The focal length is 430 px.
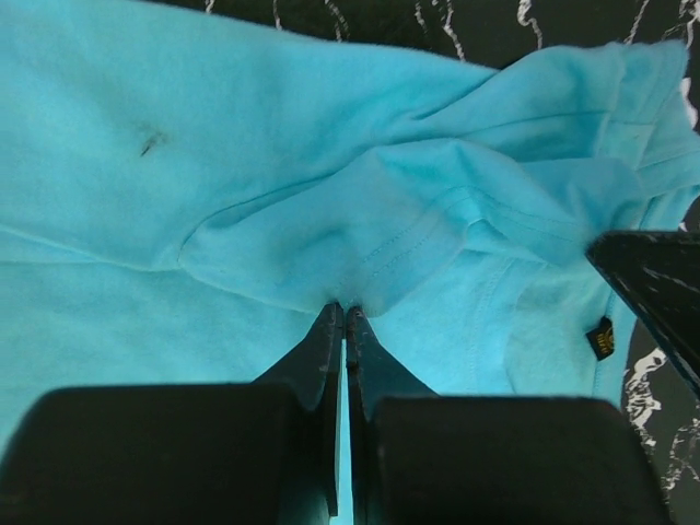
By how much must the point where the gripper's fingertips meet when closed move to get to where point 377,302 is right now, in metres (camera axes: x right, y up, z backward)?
(0.011, 0.006, -0.007)

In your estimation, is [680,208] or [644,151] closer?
[644,151]

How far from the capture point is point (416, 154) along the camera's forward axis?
0.16 metres

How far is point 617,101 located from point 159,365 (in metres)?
0.22

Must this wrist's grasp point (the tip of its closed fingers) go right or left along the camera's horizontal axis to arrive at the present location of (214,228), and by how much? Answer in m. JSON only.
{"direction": "left", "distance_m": 0.049}

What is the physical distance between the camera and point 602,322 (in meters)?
0.22

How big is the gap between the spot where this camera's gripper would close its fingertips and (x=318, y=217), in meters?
0.04

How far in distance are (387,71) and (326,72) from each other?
2.4 centimetres

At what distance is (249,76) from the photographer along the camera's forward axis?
153mm

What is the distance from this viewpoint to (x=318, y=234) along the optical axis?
0.16 meters

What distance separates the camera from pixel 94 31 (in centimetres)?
14.0

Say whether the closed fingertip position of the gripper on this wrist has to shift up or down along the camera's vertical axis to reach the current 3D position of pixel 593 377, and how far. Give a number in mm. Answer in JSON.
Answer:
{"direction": "down", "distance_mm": 41}

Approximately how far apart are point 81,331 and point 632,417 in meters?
0.18

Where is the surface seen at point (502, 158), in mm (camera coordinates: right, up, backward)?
(57, 41, -160)

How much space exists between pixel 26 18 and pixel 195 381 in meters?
0.14

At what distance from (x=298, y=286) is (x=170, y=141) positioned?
69mm

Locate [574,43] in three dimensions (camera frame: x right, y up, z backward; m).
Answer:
(0.100, 0.101, -0.190)

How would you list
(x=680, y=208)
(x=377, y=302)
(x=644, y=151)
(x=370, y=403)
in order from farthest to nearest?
(x=680, y=208) → (x=644, y=151) → (x=377, y=302) → (x=370, y=403)

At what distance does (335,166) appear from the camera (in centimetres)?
16.8

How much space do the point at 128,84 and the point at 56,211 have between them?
52 millimetres

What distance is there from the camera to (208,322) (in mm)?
174

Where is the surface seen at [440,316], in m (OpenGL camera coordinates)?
(0.041, -0.023, -0.197)

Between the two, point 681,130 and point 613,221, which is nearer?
point 613,221

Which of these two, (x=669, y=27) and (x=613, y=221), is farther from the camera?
(x=669, y=27)

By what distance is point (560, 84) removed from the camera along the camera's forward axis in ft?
0.58

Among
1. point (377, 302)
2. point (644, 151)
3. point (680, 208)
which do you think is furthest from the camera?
point (680, 208)

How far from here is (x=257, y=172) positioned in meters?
0.16
